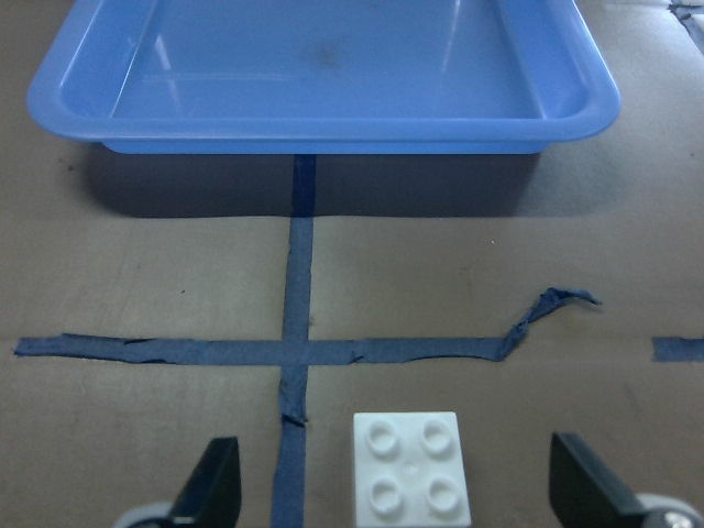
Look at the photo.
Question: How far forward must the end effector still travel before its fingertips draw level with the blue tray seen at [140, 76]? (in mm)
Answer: roughly 135 millimeters

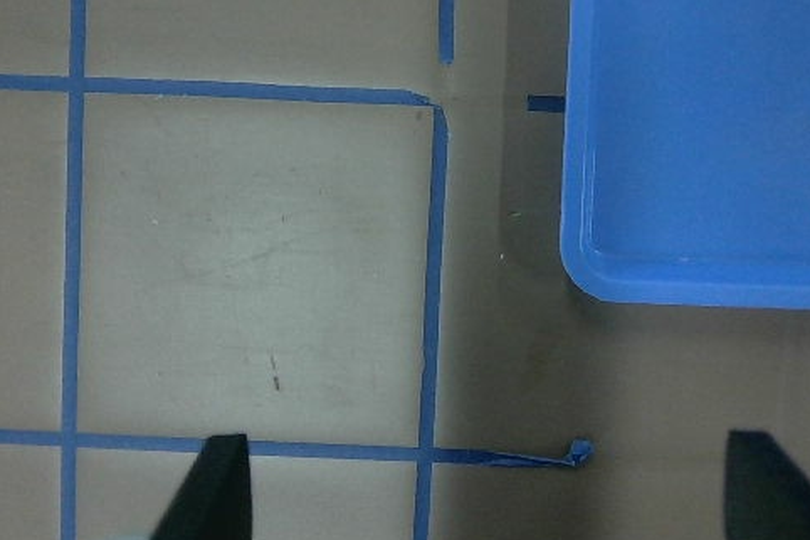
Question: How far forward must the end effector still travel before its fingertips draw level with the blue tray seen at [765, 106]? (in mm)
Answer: roughly 358 millimeters

